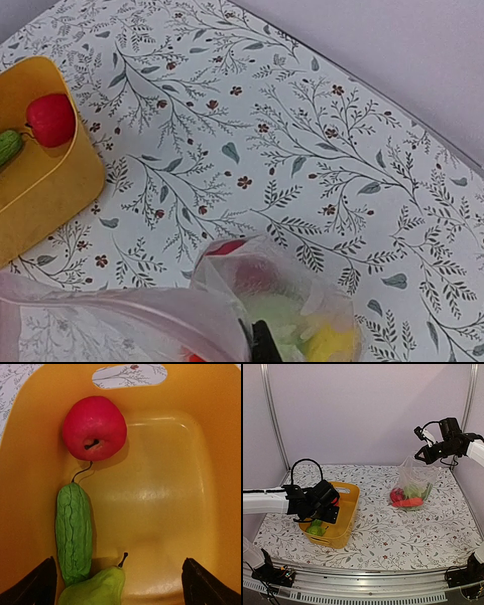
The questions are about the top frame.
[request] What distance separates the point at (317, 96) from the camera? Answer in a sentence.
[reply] The point at (317, 96) has a depth from the camera of 18.3 in.
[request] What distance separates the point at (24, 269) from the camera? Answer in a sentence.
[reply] The point at (24, 269) has a depth from the camera of 15.1 in.
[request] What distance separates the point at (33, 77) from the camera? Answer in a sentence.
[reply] The point at (33, 77) has a depth from the camera of 15.9 in.
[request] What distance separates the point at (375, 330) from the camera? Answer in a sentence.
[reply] The point at (375, 330) has a depth from the camera of 13.2 in.
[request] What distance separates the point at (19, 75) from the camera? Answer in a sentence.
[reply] The point at (19, 75) has a depth from the camera of 15.5 in.
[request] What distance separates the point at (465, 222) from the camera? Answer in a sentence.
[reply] The point at (465, 222) has a depth from the camera of 14.8 in.
